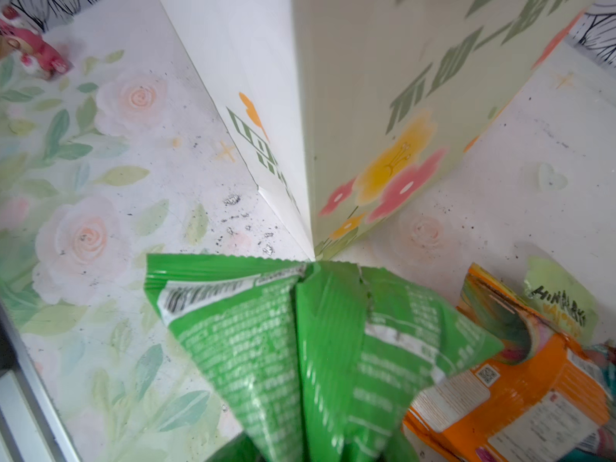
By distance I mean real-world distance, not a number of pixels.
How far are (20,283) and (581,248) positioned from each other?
1.956ft

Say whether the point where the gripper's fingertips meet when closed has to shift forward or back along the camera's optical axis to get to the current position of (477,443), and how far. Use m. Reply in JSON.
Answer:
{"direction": "forward", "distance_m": 0.088}

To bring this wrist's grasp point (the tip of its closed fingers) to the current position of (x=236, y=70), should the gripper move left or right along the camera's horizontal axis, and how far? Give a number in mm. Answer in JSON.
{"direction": "left", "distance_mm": 28}

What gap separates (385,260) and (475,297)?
89mm

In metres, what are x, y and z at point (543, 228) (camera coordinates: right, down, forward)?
(0.256, -0.003, 0.267)

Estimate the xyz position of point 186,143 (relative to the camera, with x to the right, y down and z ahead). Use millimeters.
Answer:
(-145, -98, 326)

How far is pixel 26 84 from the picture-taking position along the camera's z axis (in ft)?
1.207

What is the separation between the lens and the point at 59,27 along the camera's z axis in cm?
39.5

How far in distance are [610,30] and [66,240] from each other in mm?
706

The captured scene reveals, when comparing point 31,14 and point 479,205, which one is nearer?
point 479,205

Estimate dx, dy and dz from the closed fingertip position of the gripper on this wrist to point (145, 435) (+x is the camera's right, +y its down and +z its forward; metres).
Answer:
(-0.152, 0.121, 0.144)

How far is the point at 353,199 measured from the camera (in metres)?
0.156

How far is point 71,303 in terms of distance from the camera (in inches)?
10.91

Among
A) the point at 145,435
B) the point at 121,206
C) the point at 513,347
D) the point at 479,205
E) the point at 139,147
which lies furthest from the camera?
the point at 139,147

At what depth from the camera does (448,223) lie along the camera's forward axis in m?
0.275

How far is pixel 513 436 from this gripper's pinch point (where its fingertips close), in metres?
0.175

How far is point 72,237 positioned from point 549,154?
1.800ft

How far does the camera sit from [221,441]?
9.04 inches

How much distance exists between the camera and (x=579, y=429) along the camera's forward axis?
0.145 meters

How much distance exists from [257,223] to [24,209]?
27.0cm

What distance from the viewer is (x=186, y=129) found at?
0.332 m

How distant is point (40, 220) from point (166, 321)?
0.362m

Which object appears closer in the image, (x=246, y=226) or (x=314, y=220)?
(x=314, y=220)

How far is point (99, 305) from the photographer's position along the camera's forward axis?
0.900 ft

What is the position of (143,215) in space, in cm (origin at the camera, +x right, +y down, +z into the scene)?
(-18.4, -1.5, 30.1)

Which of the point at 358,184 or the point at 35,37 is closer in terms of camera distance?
the point at 358,184

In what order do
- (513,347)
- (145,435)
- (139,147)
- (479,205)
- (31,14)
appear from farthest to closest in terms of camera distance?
(31,14) → (139,147) → (479,205) → (145,435) → (513,347)
